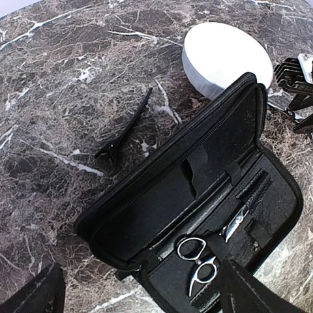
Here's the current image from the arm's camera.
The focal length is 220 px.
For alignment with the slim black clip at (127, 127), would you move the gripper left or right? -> Left.
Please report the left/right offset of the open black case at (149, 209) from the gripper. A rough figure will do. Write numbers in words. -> Seven millimetres to the right.
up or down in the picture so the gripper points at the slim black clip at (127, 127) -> Up.
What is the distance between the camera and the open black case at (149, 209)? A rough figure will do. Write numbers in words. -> One hundred eighty-five millimetres.
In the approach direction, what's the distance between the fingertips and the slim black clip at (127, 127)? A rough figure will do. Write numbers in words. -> One hundred eighty-two millimetres.
